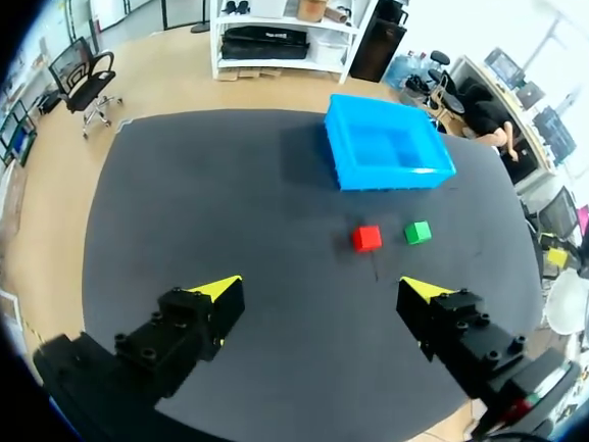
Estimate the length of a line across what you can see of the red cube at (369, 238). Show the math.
Actual size ~ 3.8 cm
Endpoints: (354, 241), (380, 236)
Apparent size = sqrt((380 - 354)**2 + (241 - 236)**2) = 26 px
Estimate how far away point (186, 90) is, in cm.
130.7
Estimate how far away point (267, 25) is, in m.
1.333
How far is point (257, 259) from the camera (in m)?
0.267
